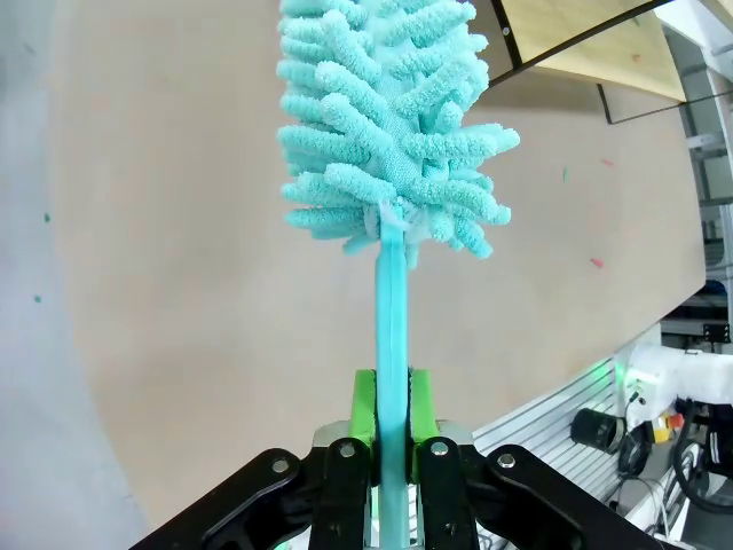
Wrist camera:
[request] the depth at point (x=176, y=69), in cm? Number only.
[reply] 34.7
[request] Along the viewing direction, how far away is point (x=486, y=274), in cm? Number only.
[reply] 49.4
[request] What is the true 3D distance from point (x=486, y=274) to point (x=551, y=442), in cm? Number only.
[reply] 48.8
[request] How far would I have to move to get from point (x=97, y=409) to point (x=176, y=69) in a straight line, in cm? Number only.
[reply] 34.0
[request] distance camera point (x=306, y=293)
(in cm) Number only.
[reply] 40.7
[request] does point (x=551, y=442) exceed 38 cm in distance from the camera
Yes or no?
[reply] Yes.
